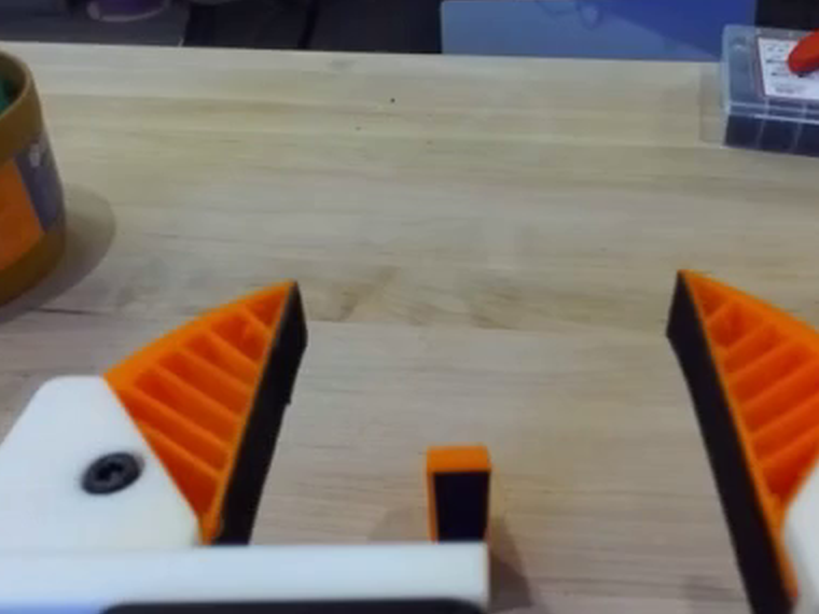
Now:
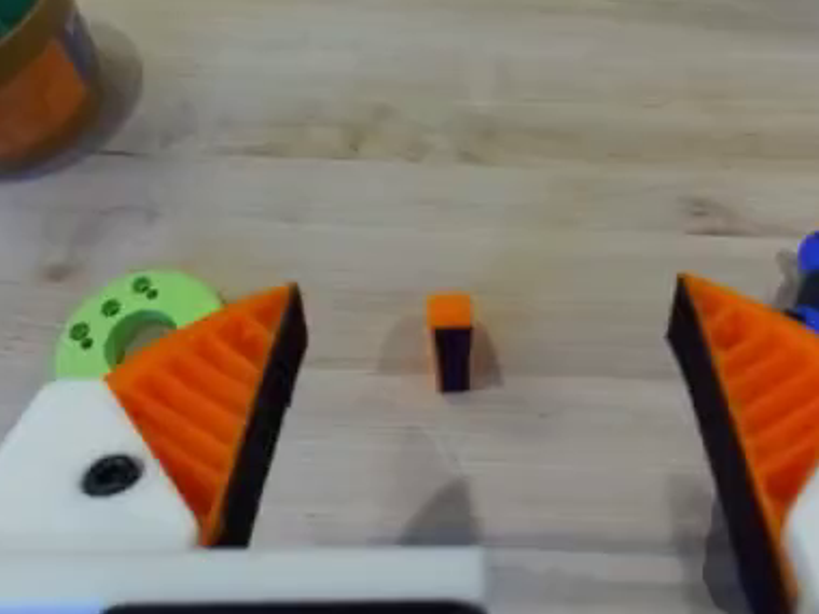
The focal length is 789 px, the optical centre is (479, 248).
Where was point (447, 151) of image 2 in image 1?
[459, 315]
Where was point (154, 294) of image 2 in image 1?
hidden
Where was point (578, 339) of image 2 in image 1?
[637, 542]
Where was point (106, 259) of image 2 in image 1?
hidden
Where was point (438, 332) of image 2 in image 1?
[439, 478]
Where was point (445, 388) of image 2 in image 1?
hidden
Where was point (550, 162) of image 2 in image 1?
[586, 328]
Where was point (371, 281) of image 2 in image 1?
[355, 461]
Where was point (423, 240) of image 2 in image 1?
[426, 412]
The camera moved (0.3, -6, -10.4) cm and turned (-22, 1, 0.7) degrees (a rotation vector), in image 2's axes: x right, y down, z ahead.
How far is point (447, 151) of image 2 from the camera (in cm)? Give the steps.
Match in image 1: (459, 315)
Lens distortion: small
Corrected for the turn = (459, 315) rotated by (22, -1, -0.7) degrees = (443, 5)
Shift in y = 5 - 151 = -146 px
Pixels from centre = 5 - 248 = -243 px
Depth = (focal length * move down - pixels from centre * move ahead) / shift = (789 * (-6) - (-243) * (-10.4)) / (-146) = (-4734 - 2527.2) / (-146) = -7261.2 / (-146) = 49.7 cm
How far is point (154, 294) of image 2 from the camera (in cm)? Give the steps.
Match in image 1: hidden, so can't triangulate
Depth ≈ 42.8 cm
